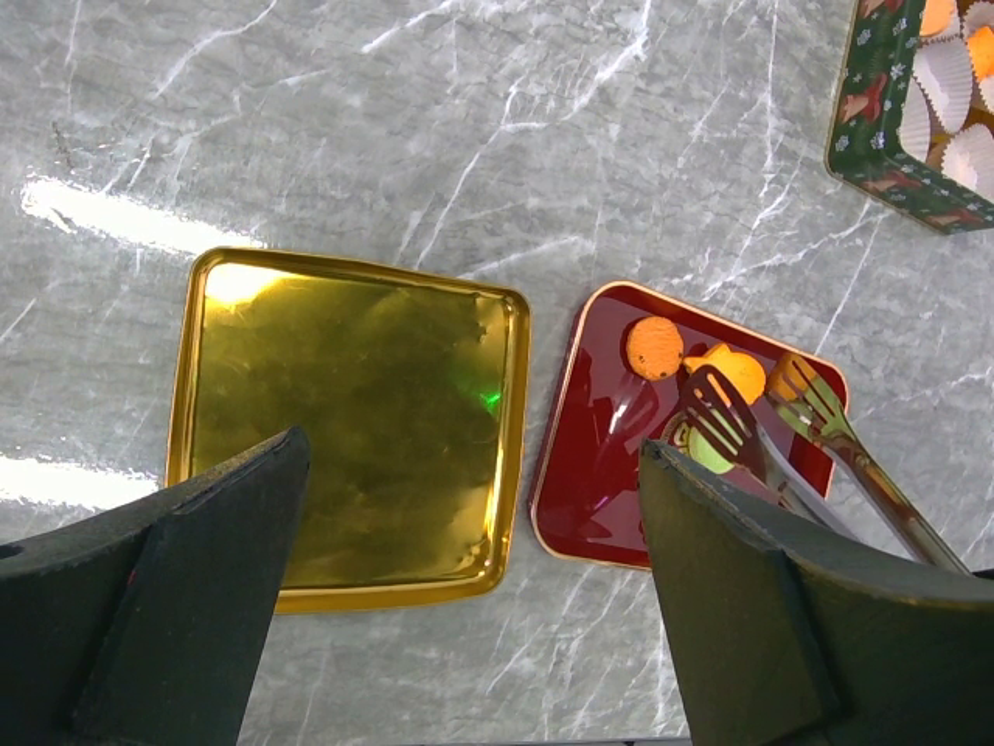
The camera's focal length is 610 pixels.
Tell me the coordinates of the orange cookie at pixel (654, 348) in the camera's frame of reference, where the axes are x forward, y left, z up, in mm. 385, -101, 18
